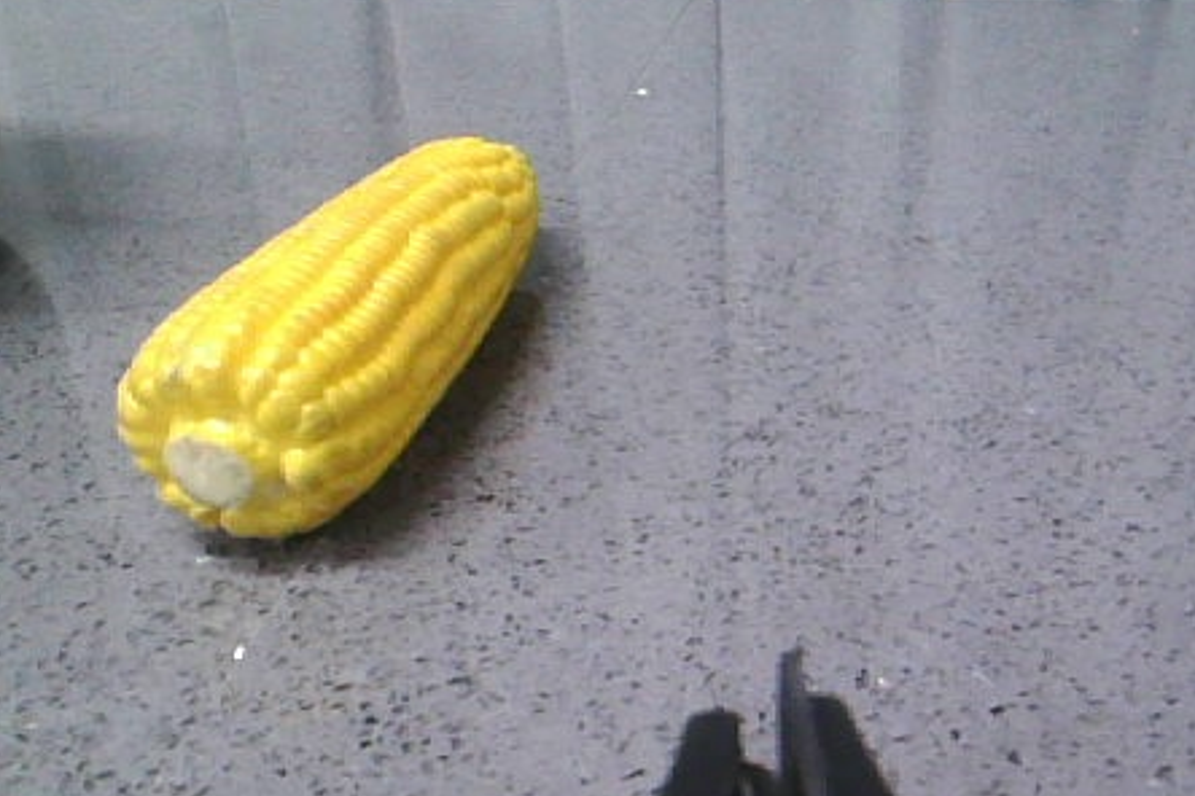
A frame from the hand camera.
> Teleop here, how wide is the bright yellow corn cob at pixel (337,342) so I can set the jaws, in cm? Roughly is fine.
5 cm
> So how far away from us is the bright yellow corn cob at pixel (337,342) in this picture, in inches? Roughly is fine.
Estimated at 10 in.
